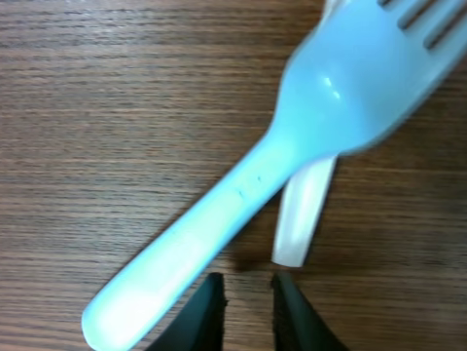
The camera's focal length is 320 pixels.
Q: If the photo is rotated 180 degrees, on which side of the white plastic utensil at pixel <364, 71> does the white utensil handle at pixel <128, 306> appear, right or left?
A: right
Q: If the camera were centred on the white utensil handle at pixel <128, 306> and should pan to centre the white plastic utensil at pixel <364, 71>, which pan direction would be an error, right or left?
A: left
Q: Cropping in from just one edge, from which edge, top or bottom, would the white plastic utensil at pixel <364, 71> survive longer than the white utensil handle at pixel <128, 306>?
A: bottom
